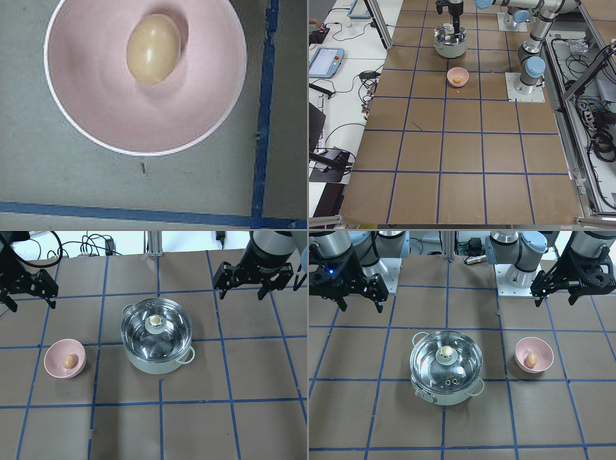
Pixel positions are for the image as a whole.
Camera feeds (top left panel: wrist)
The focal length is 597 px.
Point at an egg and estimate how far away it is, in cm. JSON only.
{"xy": [154, 49], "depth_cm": 46.8}
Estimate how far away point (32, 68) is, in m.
0.513
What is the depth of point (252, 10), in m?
0.499
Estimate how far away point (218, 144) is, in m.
0.519
